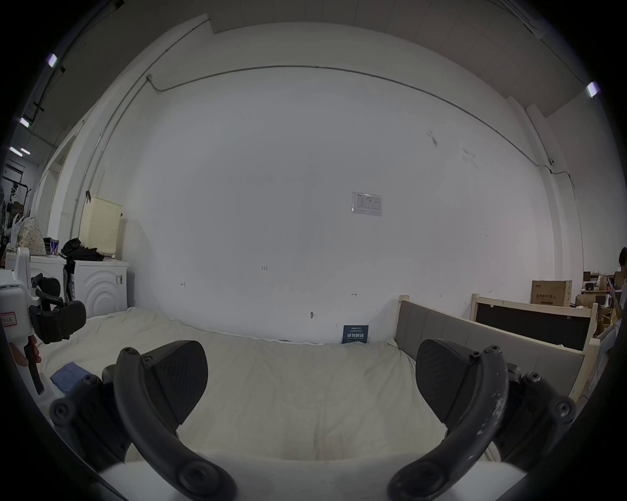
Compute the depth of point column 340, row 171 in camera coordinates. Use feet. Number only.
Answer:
4.2
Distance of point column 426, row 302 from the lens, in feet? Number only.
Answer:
4.0
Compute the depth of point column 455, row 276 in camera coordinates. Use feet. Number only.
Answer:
4.1
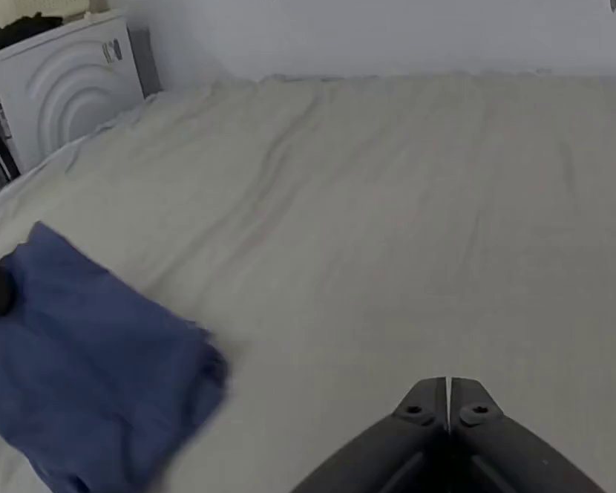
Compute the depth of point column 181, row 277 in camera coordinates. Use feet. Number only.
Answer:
1.4
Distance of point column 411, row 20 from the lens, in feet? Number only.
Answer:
3.3
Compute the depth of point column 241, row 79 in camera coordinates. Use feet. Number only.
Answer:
4.2
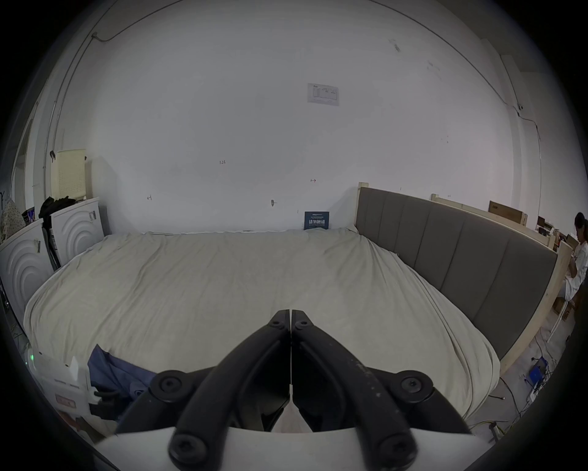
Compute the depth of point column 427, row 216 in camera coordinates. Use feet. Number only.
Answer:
1.7
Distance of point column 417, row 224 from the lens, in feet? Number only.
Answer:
1.8
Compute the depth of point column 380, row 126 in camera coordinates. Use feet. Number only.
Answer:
3.4
